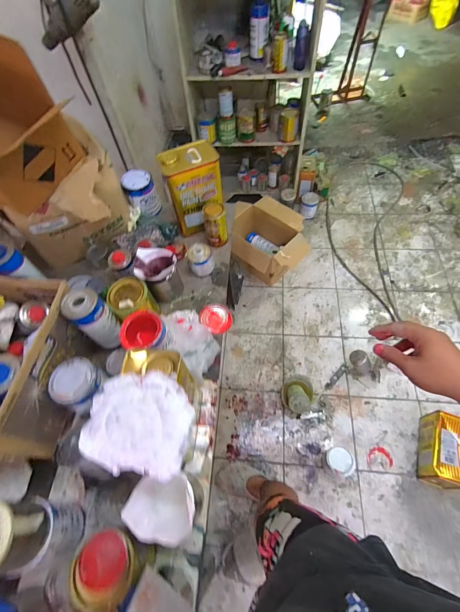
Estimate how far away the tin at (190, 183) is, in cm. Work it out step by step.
Edge pixels: (174, 147), (202, 230)
Actual size ≈ 27.8 cm
Size in pixels = √((202 − 174)² + (230 − 147)²) = 88 px
Focal length ≈ 300 px
Depth = focal length × actual size / size in pixels = 300 × 27.8 / 88 = 94.8 cm
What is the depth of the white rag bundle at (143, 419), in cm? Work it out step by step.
Edge pixels: (82, 425), (193, 425)
Actual size ≈ 17.8 cm
Size in pixels = 193 − 82 = 111 px
Depth = focal length × actual size / size in pixels = 300 × 17.8 / 111 = 48.1 cm
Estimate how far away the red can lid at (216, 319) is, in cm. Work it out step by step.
Edge pixels: (199, 319), (232, 319)
Actual size ≈ 9.5 cm
Size in pixels = 232 − 199 = 33 px
Depth = focal length × actual size / size in pixels = 300 × 9.5 / 33 = 86.4 cm
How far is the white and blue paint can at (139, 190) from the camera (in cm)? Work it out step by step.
Edge pixels: (131, 169), (150, 216)
Actual size ≈ 17.7 cm
Size in pixels = √((150 − 131)² + (216 − 169)²) = 51 px
Depth = focal length × actual size / size in pixels = 300 × 17.7 / 51 = 104.1 cm
